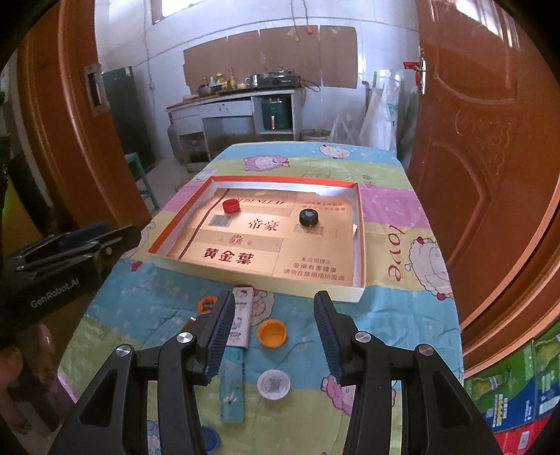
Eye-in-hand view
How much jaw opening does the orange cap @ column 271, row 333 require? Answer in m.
0.032 m

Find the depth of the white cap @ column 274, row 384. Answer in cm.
17.0 cm

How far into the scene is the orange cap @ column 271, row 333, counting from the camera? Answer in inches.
8.4 in

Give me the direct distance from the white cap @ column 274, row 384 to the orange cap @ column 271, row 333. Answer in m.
0.057 m

